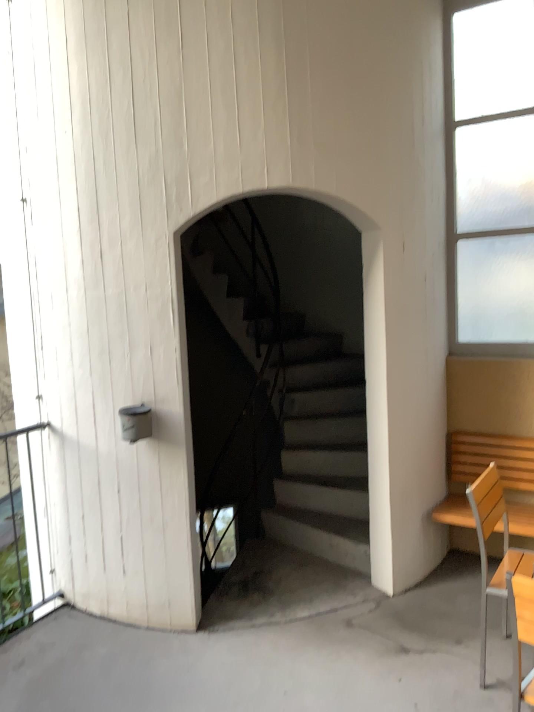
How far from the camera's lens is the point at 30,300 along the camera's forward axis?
3330 mm

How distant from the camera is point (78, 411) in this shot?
3.13 m

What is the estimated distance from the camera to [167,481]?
9.78 feet

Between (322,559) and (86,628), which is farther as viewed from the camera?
(322,559)

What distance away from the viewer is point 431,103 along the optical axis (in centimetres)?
362

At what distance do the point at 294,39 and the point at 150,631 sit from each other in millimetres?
2989

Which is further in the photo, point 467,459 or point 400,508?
point 467,459

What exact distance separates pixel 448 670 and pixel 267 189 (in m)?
2.32

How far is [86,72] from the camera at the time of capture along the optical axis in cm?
288

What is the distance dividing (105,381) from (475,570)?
2.44m

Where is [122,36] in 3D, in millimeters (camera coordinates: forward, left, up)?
(2799, 675, 1468)

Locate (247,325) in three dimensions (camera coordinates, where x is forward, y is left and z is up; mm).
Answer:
(4609, 142, 176)

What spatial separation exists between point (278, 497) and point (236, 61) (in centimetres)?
280

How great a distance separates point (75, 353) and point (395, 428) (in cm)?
174

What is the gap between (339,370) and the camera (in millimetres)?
4738

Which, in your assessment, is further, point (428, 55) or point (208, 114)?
point (428, 55)

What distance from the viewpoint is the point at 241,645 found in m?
2.83

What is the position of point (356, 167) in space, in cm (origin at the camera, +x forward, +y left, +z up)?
(298, -45, 91)

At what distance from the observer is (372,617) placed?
304 cm

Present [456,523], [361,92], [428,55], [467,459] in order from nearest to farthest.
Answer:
1. [361,92]
2. [456,523]
3. [428,55]
4. [467,459]

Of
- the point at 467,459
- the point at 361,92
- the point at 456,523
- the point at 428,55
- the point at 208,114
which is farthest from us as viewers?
the point at 467,459

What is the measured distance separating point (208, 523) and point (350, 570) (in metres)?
0.94

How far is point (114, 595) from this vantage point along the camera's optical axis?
313 cm
